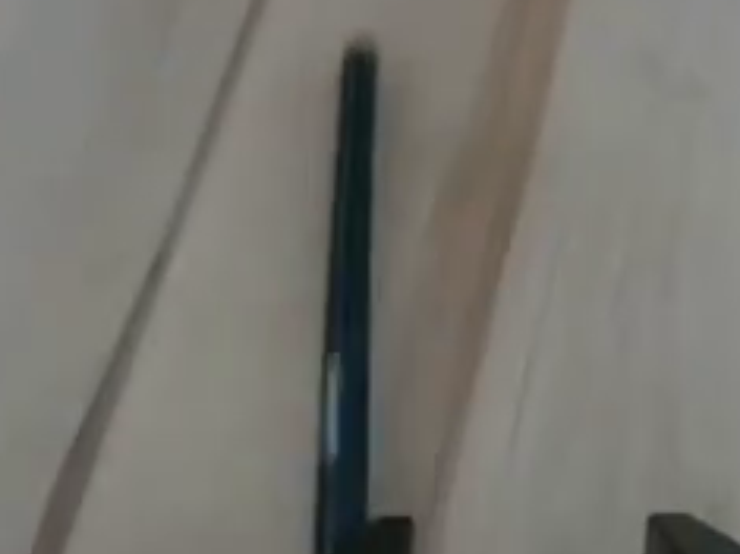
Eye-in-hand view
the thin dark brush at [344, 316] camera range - 13.5 cm
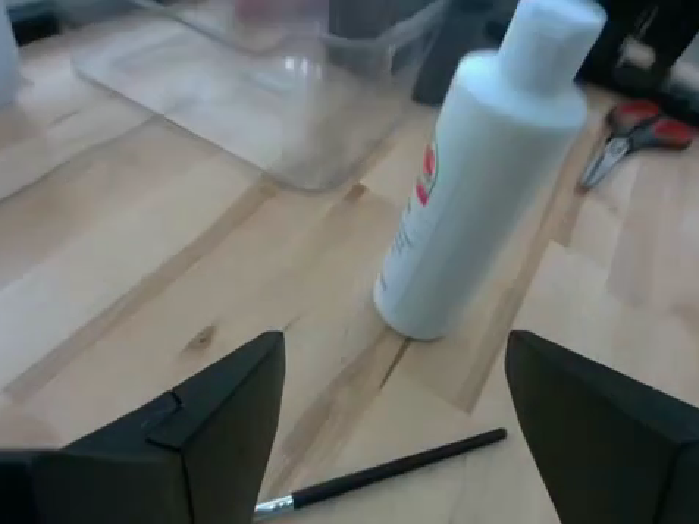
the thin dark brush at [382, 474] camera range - 19.4 cm
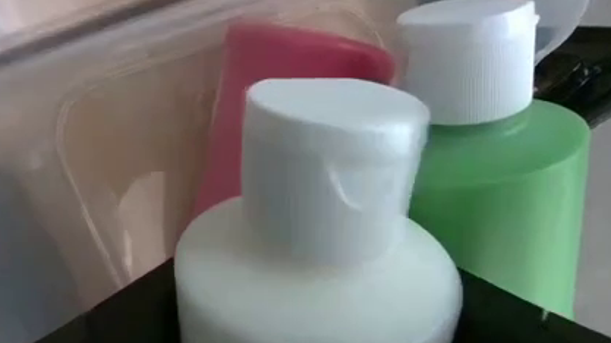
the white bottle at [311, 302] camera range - 7.0 cm
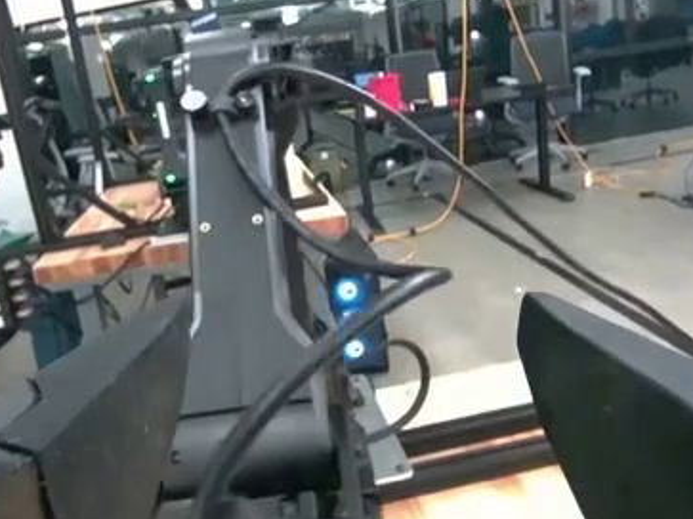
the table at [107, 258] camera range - 146.2 cm
